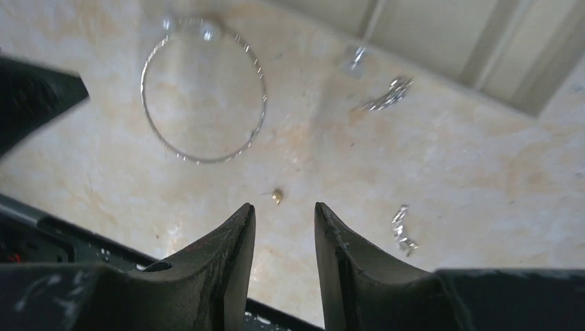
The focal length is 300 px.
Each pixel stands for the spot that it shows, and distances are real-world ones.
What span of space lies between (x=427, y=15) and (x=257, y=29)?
0.378ft

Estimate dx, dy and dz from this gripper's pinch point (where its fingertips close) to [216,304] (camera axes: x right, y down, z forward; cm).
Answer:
(-1.4, 1.1, -8.0)

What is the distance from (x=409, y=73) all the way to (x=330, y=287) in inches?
6.60

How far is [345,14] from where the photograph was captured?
0.201 meters

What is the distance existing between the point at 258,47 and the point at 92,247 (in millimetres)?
281

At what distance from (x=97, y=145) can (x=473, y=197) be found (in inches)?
12.94

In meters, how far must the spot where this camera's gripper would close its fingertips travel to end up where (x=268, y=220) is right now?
0.124

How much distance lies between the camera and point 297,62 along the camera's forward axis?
0.218 meters

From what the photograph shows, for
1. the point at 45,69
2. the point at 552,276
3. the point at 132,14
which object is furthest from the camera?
the point at 132,14

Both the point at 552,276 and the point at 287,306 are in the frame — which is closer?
the point at 552,276

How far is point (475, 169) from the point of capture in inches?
8.55

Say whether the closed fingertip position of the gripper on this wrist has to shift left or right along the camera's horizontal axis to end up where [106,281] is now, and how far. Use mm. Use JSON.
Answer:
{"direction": "left", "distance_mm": 17}

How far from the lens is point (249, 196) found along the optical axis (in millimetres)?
264

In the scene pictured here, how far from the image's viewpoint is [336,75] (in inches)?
8.47

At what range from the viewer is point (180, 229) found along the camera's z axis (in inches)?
11.51

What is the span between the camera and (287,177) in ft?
0.821

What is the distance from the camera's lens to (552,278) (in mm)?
33

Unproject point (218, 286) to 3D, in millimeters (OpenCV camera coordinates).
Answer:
(-18, 28, 70)

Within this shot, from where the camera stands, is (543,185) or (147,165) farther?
(147,165)

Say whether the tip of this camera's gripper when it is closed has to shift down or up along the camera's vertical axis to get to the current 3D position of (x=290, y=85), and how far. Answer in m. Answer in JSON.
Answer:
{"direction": "up", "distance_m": 0.082}

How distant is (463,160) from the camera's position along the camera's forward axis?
21.7 cm

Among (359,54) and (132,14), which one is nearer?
(359,54)

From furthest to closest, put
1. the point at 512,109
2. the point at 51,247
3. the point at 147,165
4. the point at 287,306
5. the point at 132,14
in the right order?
the point at 51,247 → the point at 287,306 → the point at 147,165 → the point at 132,14 → the point at 512,109

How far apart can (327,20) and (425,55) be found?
2.78 inches

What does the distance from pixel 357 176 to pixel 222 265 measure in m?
0.177

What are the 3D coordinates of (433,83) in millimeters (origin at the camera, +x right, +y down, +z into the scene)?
(97, -58, 204)

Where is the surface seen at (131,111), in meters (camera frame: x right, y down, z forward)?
(-0.141, -0.049, 0.259)
